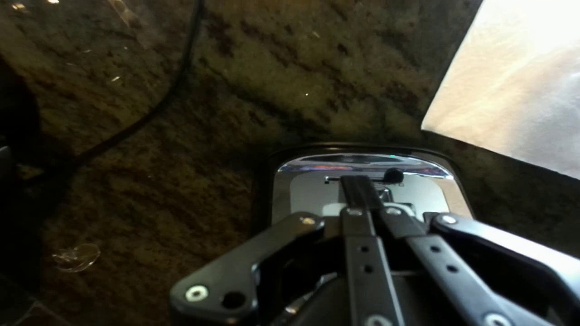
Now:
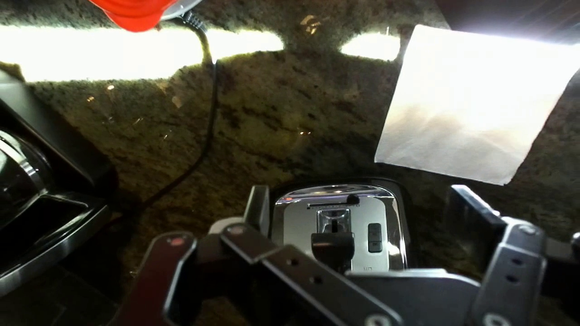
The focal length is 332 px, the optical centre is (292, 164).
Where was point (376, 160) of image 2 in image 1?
[423, 126]
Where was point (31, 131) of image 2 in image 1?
out of view
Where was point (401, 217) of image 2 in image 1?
[469, 207]
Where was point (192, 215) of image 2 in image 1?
[148, 183]
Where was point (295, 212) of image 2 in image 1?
[307, 186]
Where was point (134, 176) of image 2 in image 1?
[65, 115]
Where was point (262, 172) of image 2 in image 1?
[256, 129]
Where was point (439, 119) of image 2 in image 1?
[524, 74]
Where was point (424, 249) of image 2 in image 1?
hidden
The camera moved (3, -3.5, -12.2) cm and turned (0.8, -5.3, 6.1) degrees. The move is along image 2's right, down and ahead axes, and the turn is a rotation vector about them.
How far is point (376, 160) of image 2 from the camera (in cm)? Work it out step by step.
In image 1: (423, 126)
Lens distortion: small
Without the rotation = (423, 126) rotated by (-0.8, 5.3, -6.1) degrees = (455, 113)
Parallax in x = 455 - 376 = 79 px
Pixels from centre = 455 - 292 = 163 px
Depth = (focal length * move right - pixels from centre * move ahead) / parallax = (332 * 3 - 163 * (-12.2)) / 79 = (996 - (-1988.6)) / 79 = 2984.6 / 79 = 37.8 cm
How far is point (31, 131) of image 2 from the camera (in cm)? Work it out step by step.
In image 1: out of view, so can't triangulate
Depth by eye ~ 37.0 cm
